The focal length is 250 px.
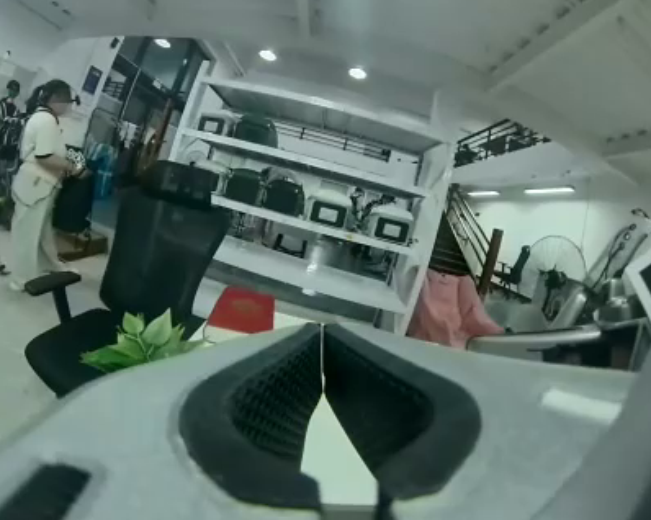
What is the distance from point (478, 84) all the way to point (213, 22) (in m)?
3.02

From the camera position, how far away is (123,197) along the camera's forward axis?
0.90 metres

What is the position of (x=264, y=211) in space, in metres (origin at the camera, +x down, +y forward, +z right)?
(-0.326, 1.663, -0.427)

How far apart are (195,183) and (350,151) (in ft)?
25.84

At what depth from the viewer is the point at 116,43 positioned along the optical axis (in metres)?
2.64

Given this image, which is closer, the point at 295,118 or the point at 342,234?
the point at 342,234

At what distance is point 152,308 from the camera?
37.10 inches

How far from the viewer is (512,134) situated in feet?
14.79

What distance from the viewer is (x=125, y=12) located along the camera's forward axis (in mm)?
1467

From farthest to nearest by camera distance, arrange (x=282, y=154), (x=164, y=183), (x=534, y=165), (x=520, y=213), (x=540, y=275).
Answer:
(x=520, y=213)
(x=540, y=275)
(x=534, y=165)
(x=282, y=154)
(x=164, y=183)

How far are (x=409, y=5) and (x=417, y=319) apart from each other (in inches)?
104.85

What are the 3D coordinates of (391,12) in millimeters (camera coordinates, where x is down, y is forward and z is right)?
(-2111, 1439, 609)

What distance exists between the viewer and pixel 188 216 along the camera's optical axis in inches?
37.39

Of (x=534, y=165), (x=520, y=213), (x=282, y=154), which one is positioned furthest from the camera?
(x=520, y=213)

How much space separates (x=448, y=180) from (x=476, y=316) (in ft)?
4.02

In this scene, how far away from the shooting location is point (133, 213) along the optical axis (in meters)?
0.91

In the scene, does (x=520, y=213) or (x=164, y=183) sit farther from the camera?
(x=520, y=213)

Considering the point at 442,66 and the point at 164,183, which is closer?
the point at 164,183

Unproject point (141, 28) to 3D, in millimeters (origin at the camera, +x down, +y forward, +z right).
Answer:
(-2739, 1769, -2363)

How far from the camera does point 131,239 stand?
0.91 metres

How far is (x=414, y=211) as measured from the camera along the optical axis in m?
2.09

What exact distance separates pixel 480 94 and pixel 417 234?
1763 millimetres

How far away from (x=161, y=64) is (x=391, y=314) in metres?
7.66
